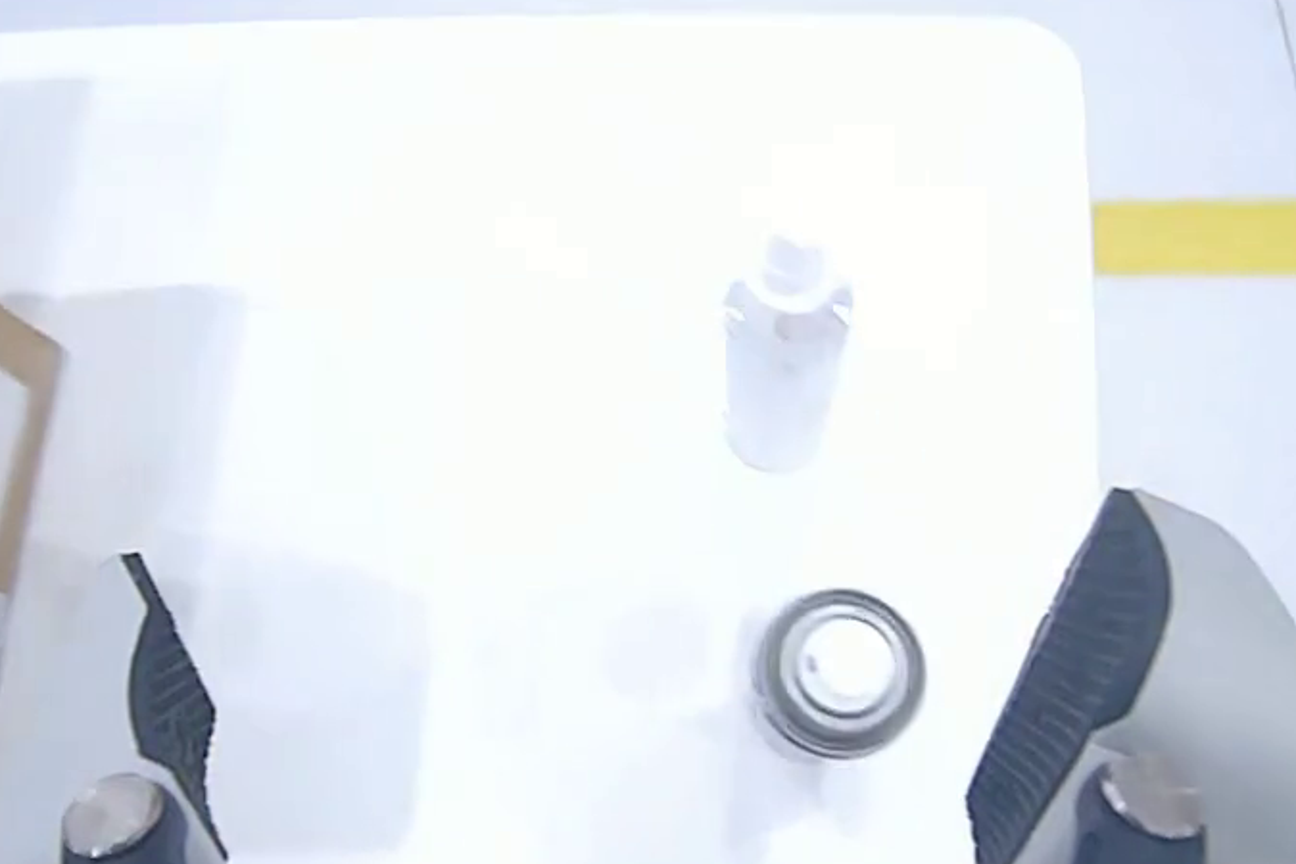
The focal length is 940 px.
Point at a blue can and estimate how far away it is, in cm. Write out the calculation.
Location: (843, 676)
Opposite edges: (757, 674), (924, 674)
Size in pixels = 924 - 757 = 167 px
Actual size ≈ 4.3 cm
Distance from the camera = focal length × actual size / size in pixels = 940 × 4.3 / 167 = 24.2 cm
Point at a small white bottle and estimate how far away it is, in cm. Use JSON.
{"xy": [786, 369], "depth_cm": 28.3}
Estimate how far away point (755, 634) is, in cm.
33.1
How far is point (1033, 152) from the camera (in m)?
0.376
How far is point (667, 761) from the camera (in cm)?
32.2
